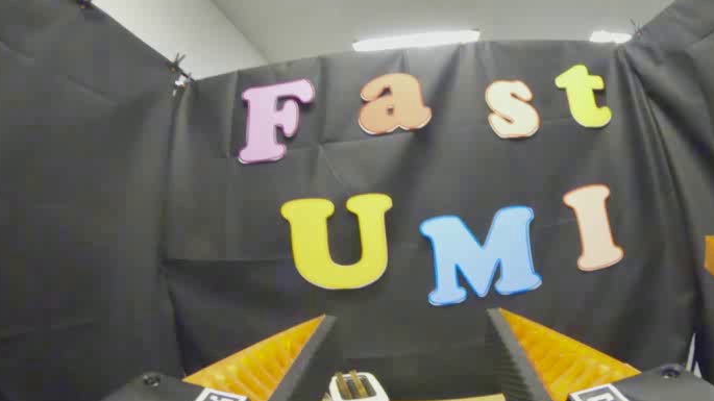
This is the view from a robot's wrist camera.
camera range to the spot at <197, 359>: 106 centimetres
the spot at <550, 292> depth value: 86 centimetres
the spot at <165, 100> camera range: 127 centimetres
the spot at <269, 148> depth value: 118 centimetres
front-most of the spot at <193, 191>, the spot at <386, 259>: the spot at <386, 259>
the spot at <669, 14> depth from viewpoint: 62 centimetres
